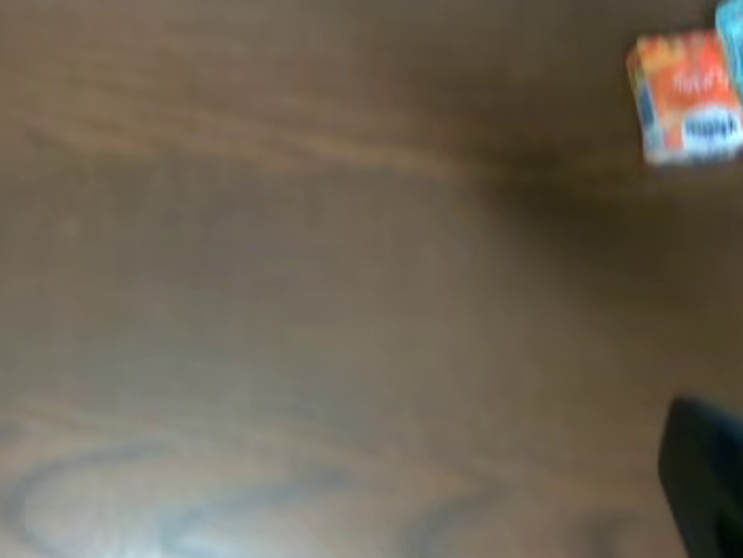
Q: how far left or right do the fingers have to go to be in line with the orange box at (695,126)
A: Right by 23.7 cm
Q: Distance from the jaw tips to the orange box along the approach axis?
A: 32.1 cm
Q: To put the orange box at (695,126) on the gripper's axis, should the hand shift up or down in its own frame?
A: Down
